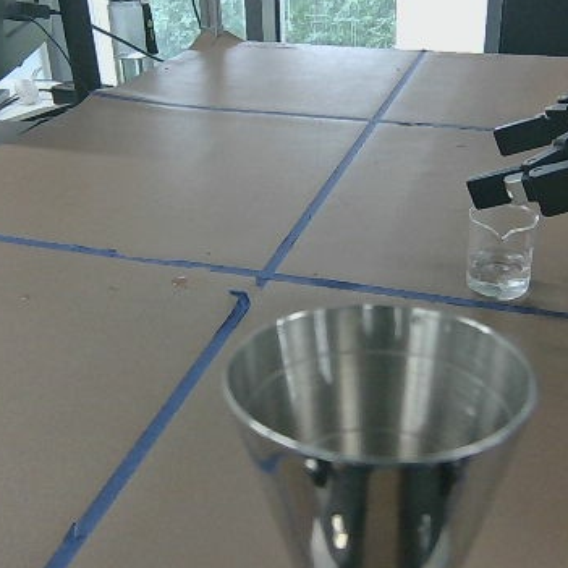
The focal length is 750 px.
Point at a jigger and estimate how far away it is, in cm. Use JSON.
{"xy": [366, 497], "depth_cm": 16.2}
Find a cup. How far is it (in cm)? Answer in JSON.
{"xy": [502, 230], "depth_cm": 54.5}
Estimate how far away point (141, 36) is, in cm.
127.0
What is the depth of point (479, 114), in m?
0.95
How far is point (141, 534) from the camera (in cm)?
36.1
